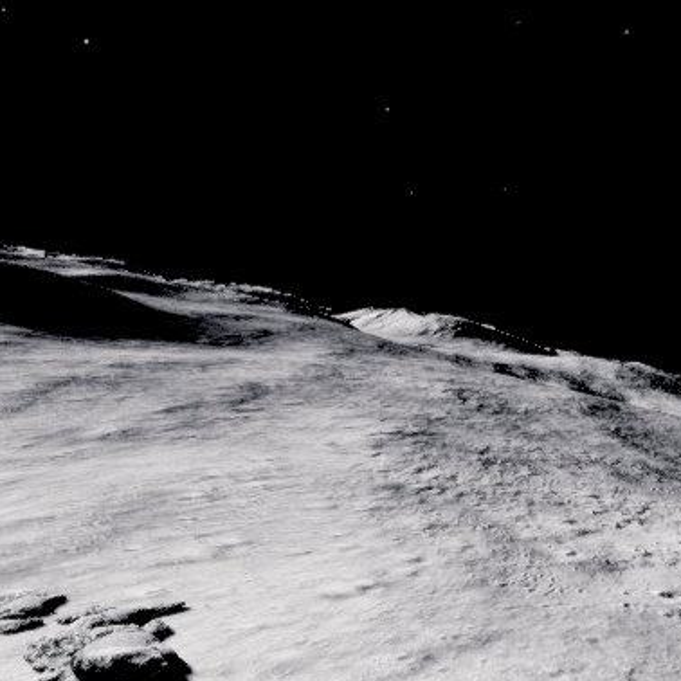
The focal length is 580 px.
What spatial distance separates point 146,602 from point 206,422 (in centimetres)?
3346

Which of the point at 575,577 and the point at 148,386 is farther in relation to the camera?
the point at 148,386

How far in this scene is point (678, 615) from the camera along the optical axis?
15.5m

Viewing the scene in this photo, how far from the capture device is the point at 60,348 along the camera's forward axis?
79141mm

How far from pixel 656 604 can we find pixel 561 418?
194ft

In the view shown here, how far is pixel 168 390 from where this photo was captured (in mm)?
60775

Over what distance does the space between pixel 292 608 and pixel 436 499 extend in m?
16.8

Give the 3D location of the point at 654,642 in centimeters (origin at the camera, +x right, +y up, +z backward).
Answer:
(767, -740, -1335)

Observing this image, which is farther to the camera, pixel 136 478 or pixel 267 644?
pixel 136 478

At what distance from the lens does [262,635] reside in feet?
44.1

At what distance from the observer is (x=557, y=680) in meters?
11.2

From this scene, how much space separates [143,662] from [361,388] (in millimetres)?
63541

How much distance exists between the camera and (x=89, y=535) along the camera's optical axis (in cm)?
2322

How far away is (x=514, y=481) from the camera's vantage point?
38.0 metres

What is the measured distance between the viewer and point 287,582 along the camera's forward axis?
17.3 metres

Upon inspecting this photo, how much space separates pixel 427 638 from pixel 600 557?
11805 millimetres

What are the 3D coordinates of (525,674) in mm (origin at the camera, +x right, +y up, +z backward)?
(3773, -6818, -11341)

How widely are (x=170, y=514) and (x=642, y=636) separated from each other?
1953 cm

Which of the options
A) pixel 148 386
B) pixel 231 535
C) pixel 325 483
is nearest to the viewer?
pixel 231 535

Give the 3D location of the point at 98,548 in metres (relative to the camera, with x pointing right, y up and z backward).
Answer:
(-8.56, -7.56, -21.48)

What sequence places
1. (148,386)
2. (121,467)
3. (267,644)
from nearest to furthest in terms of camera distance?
(267,644) < (121,467) < (148,386)

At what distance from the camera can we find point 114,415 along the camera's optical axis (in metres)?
49.4

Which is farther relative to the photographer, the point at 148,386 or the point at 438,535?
the point at 148,386
